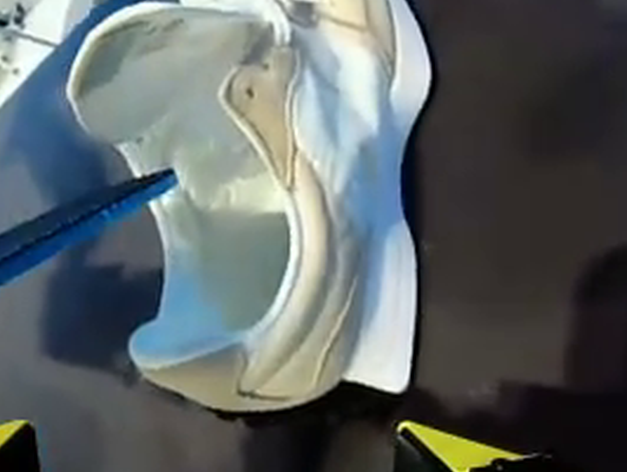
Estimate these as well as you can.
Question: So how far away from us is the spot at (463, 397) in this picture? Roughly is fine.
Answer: Roughly 21 centimeters.

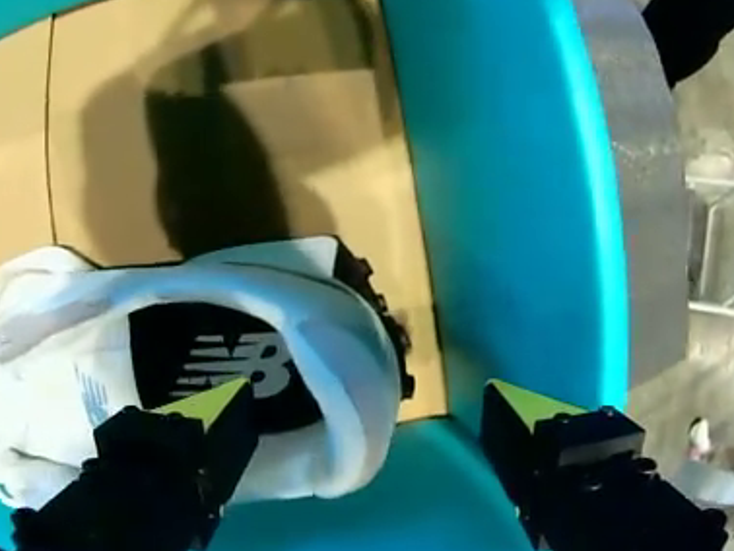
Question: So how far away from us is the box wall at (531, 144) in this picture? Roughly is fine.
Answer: Roughly 11 centimeters.

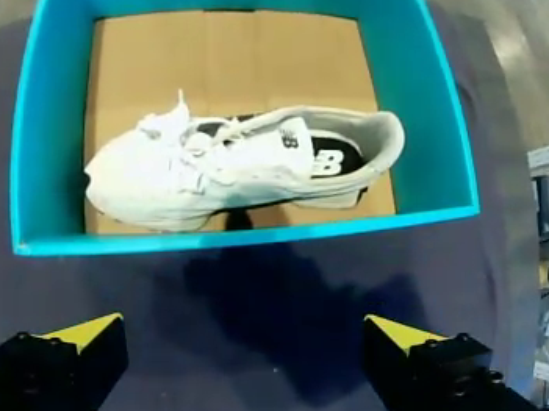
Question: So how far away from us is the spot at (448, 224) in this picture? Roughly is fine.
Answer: Roughly 40 centimeters.

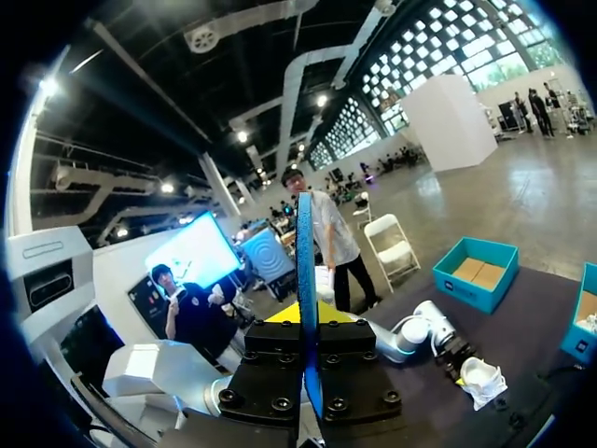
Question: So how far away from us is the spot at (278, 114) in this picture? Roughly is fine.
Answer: Roughly 605 centimeters.

